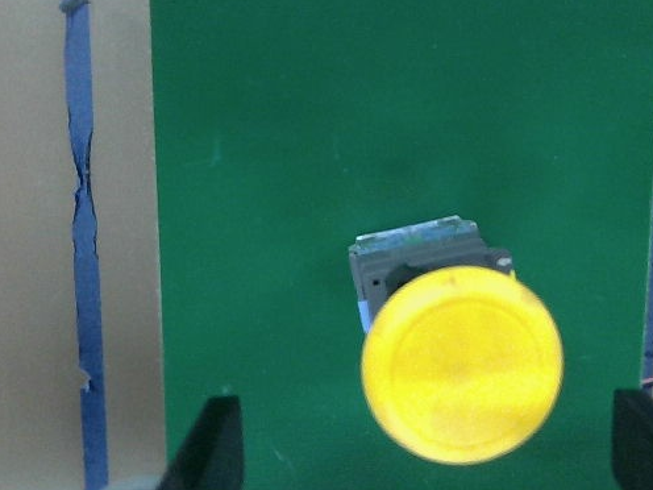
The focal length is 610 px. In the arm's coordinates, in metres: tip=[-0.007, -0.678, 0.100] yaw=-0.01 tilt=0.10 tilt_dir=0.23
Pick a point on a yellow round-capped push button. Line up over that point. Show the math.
Yellow round-capped push button: pixel (461, 364)
Spot straight below the gripper: (422, 406)
Gap right in the image ≈ 0.003 m
Gap up in the image ≈ 0.023 m
Image right, in the arm's axes = (cos(yaw), sin(yaw)) = (cos(-0.01), sin(-0.01)) = (1.000, -0.010)
Image up, in the arm's axes = (-sin(yaw), cos(yaw)) = (0.010, 1.000)
Move = gap right · image right + gap up · image up = 0.003 · (1.000, -0.010) + 0.023 · (0.010, 1.000) = (0.003, 0.023) m
Target = tip + move = (-0.007, -0.678) + (0.003, 0.023) = (-0.004, -0.655) m
Distance to move = √(0.003² + 0.023²) = 0.023 m
Lined up already (within 0.02 m)? 0.023 ≥ 0.02, so no
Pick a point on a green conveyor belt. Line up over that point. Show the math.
Green conveyor belt: pixel (403, 69)
Spot straight below the gripper: (422, 406)
Gap right in the image ≈ -0.001 m
Gap up in the image ≈ 0.090 m
Image right, in the arm's axes = (cos(yaw), sin(yaw)) = (cos(-0.01), sin(-0.01)) = (1.000, -0.010)
Image up, in the arm's axes = (-sin(yaw), cos(yaw)) = (0.010, 1.000)
Move = gap right · image right + gap up · image up = -0.001 · (1.000, -0.010) + 0.090 · (0.010, 1.000) = (0.000, 0.090) m
Target = tip + move = (-0.007, -0.678) + (0.000, 0.090) = (-0.007, -0.588) m
Distance to move = √(0.000² + 0.090²) = 0.090 m
Lined up already (within 0.02 m)? 0.090 ≥ 0.02, so no
